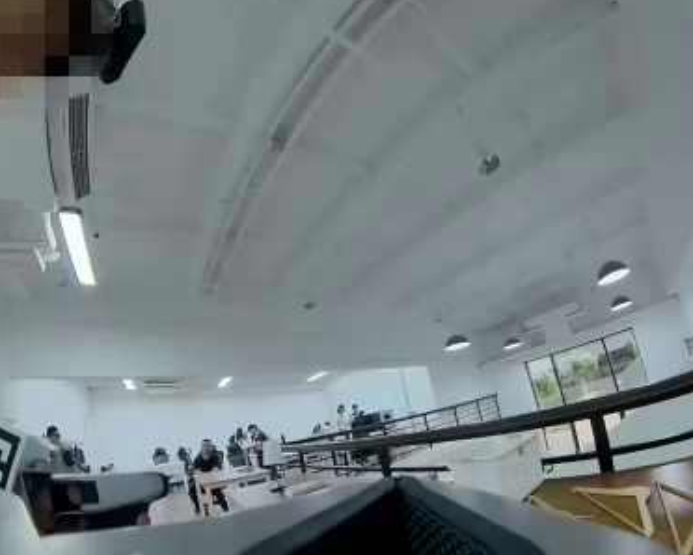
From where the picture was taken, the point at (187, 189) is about 2.84 meters away.
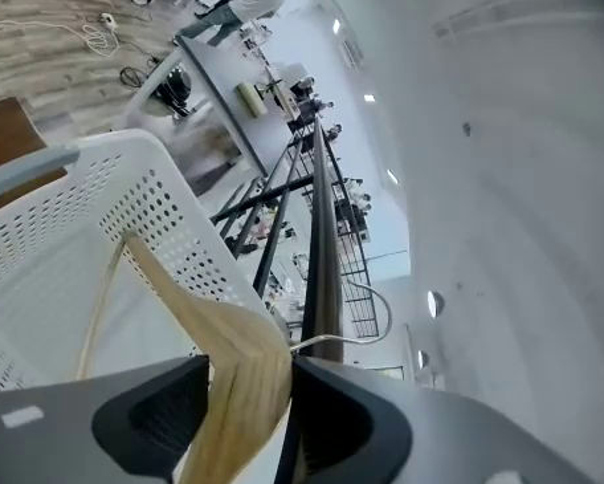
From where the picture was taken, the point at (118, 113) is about 0.92 meters away.
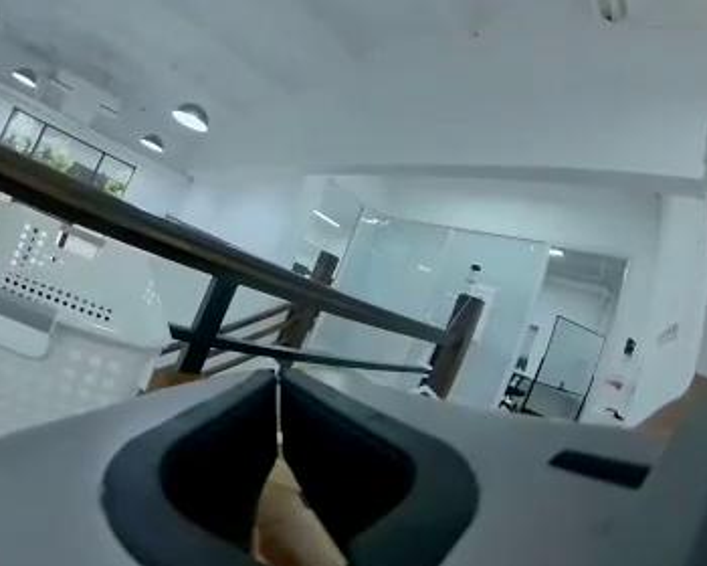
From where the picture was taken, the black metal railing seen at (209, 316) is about 0.69 meters away.
